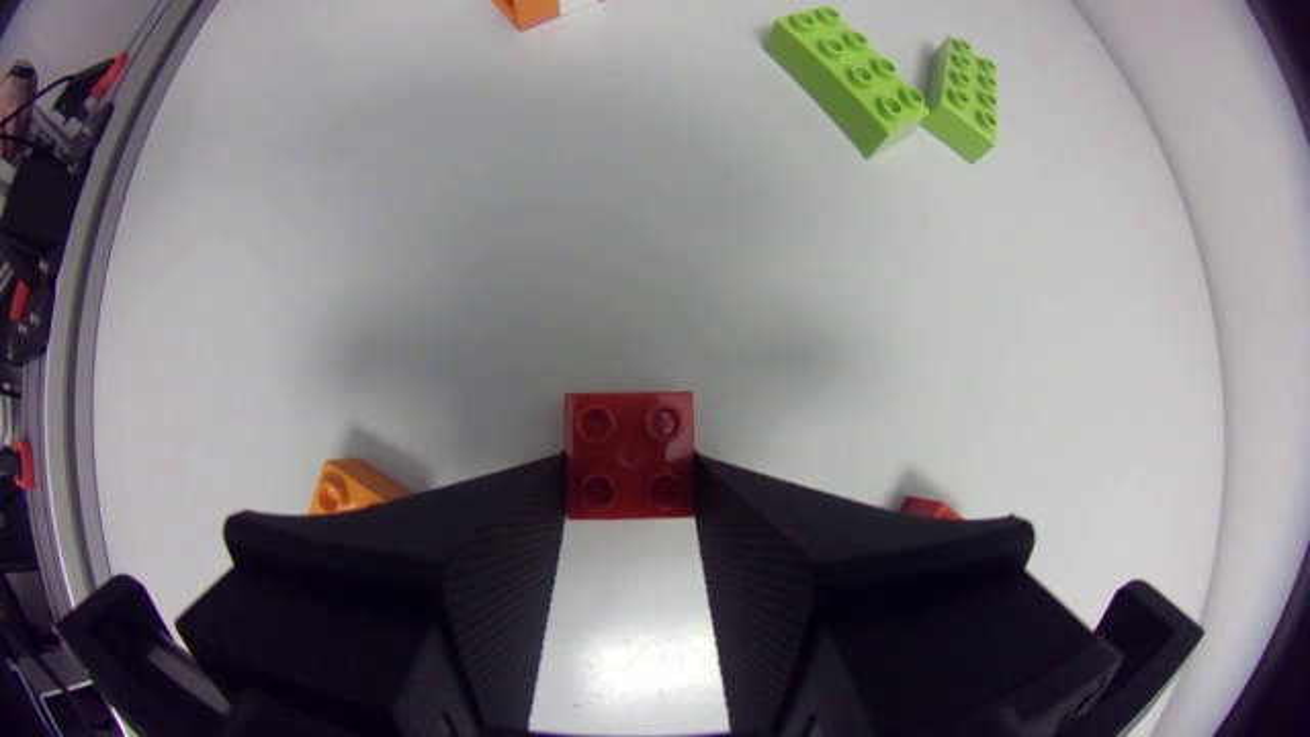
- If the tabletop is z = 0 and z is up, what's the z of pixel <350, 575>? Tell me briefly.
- It's 3.6 inches up.
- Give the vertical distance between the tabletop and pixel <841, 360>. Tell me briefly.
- Its height is 0.0 inches.
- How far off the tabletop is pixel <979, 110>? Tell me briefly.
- Its height is 0.8 inches.
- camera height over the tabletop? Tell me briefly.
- The camera is at 5.2 inches.
